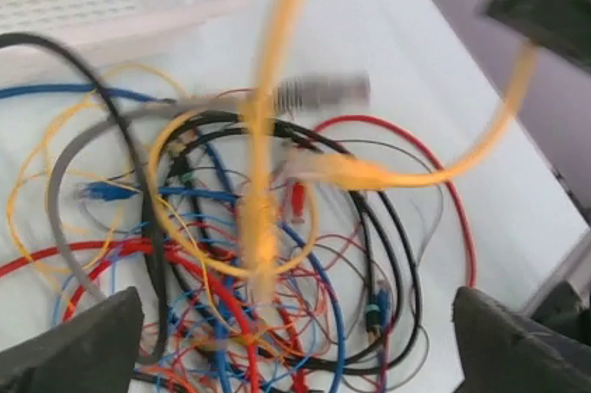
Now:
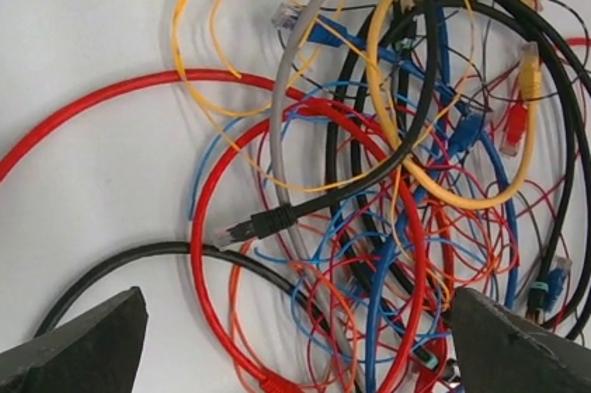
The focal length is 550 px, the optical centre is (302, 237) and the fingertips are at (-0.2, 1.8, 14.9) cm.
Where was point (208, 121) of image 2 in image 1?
[51, 286]
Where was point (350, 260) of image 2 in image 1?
[194, 345]
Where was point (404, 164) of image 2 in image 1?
[206, 263]
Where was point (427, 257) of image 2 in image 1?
[259, 321]
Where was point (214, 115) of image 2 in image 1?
[55, 280]
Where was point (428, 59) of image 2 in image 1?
[210, 180]
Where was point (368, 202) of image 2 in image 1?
[195, 298]
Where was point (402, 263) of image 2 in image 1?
[237, 333]
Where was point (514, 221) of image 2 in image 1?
[323, 269]
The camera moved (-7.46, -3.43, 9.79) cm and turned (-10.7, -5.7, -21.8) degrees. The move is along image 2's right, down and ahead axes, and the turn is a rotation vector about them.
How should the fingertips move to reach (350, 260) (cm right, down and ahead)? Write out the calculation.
In image 1: (194, 345)
Lens distortion: small
Without the rotation = (194, 345) rotated by (10.7, 5.7, 21.8) degrees = (238, 206)
Shift in x = 238 - 350 = -112 px
Pixels from centre = 238 - 302 = -64 px
Depth = (focal length × move right - pixels from centre × move ahead) / shift = (550 × (-7.46) - (-64) × 9.79) / (-112) = (-4103 - (-626.56)) / (-112) = -3476.44 / (-112) = 31.0 cm
Right of the camera = (x - centre x) × depth / focal length = (350 - 302) × 31.0 / 550 = 2.7 cm
Down from the camera = (y - centre y) × depth / focal length = (260 - 237) × 31.0 / 550 = 1.3 cm
Offset = (right, down, depth) - fingertips = (2.7, 1.3, 31.0) - (-0.2, 1.8, 14.9) = (2.9, -0.5, 16.1) cm
Between the fingers? no
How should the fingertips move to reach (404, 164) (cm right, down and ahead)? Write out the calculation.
In image 1: (206, 263)
Lens distortion: small
Without the rotation = (206, 263) rotated by (10.7, 5.7, 21.8) degrees = (276, 135)
Shift in x = 276 - 404 = -128 px
Pixels from centre = 276 - 302 = -26 px
Depth = (focal length × move right - pixels from centre × move ahead) / shift = (550 × (-7.46) - (-26) × 9.79) / (-128) = (-4103 - (-254.54)) / (-128) = -3848.46 / (-128) = 30.1 cm
Right of the camera = (x - centre x) × depth / focal length = (404 - 302) × 30.1 / 550 = 5.6 cm
Down from the camera = (y - centre y) × depth / focal length = (164 - 237) × 30.1 / 550 = -4.0 cm
Offset = (right, down, depth) - fingertips = (5.6, -4.0, 30.1) - (-0.2, 1.8, 14.9) = (5.8, -5.8, 15.2) cm
Between the fingers? no
